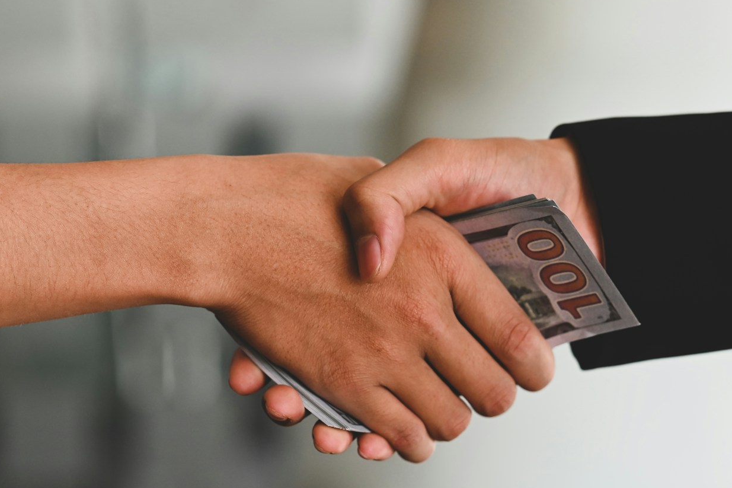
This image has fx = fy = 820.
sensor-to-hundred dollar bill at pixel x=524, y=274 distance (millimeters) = 359
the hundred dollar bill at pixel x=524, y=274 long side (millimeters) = 146
